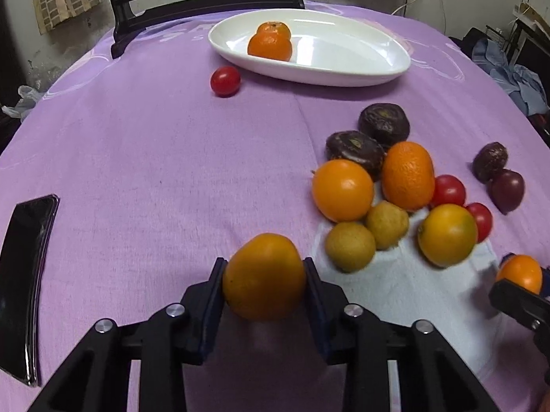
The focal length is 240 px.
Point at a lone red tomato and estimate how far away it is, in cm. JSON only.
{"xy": [225, 81], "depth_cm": 20.0}
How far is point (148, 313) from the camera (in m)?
0.112
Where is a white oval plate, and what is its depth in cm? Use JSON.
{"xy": [365, 61], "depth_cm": 25.3}
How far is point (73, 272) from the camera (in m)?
0.122
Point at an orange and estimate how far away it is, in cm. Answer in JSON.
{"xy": [264, 276], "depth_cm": 9.2}
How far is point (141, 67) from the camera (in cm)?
26.2
